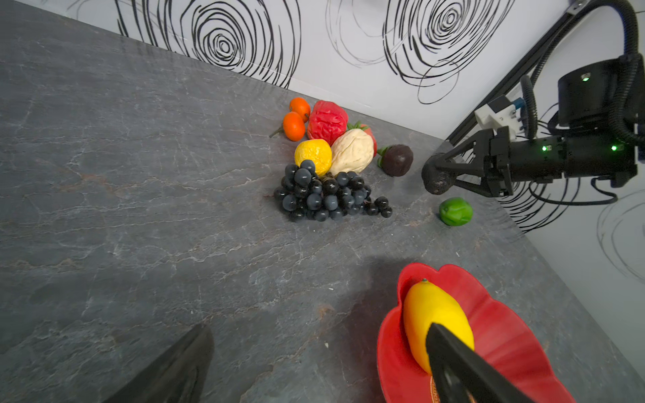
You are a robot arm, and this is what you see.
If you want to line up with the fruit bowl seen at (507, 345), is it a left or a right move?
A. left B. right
B
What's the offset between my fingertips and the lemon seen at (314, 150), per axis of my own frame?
0.8 centimeters to the left, then 0.8 centimeters up, then 25.1 centimeters forward
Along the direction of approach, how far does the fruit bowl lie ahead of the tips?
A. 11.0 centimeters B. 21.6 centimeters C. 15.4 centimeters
A
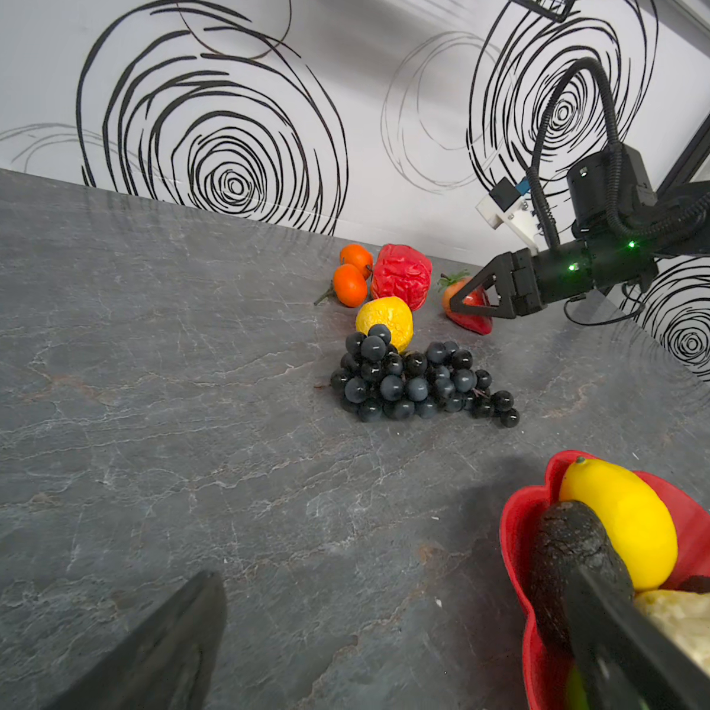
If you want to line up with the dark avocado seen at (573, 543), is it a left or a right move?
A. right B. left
A
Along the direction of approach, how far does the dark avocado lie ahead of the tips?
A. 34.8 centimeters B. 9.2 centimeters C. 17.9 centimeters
B
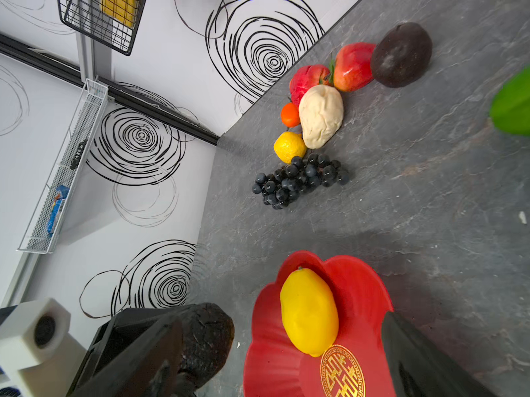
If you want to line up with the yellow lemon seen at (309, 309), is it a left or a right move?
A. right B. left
A
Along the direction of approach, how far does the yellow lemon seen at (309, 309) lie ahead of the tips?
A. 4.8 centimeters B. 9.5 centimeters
B
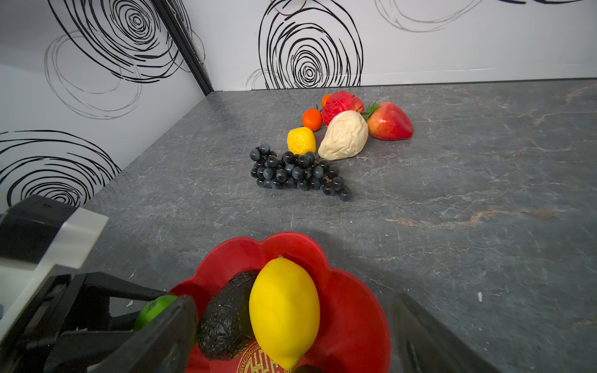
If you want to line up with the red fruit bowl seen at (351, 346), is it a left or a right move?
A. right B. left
A
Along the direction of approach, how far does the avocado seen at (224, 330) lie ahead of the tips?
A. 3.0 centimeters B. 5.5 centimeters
B
